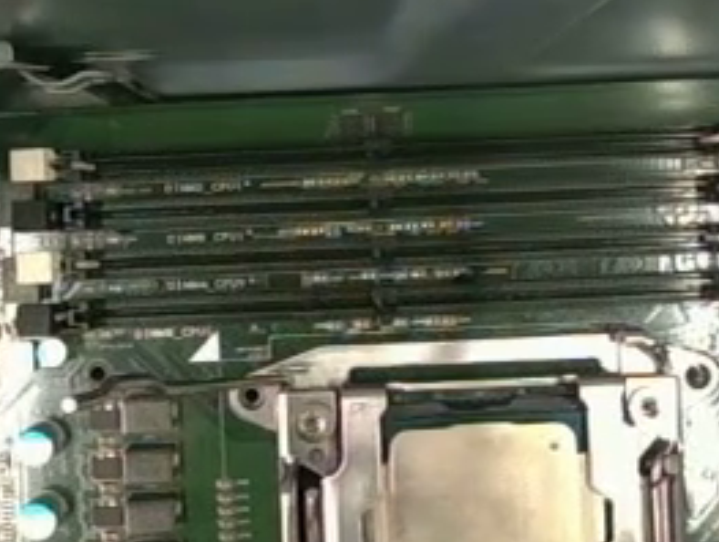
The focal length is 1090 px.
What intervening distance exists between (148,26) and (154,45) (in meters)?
0.014

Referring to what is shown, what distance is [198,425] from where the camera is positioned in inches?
8.99

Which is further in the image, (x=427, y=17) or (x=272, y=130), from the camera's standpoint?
(x=272, y=130)

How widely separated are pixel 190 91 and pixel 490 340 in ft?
0.265

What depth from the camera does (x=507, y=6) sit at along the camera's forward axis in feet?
0.521

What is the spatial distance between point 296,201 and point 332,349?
3.2 centimetres

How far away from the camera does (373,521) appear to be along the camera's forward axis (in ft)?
0.740

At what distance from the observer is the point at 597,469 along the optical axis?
0.748 feet

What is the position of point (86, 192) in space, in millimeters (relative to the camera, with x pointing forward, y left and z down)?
(220, 57, -16)

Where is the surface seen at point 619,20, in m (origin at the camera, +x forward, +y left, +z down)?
(0.172, -0.041, -0.039)

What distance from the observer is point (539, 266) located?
231 millimetres

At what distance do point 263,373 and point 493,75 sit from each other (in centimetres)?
7.7

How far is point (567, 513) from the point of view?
0.747 ft

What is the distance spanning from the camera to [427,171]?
0.751 ft

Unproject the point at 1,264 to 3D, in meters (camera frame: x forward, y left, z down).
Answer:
(0.223, 0.075, -0.001)

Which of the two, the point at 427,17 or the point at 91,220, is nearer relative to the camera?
the point at 427,17

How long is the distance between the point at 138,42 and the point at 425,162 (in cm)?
7.2

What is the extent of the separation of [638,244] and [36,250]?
12.4 centimetres

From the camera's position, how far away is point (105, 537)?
0.745ft

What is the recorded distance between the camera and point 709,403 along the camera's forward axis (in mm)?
237
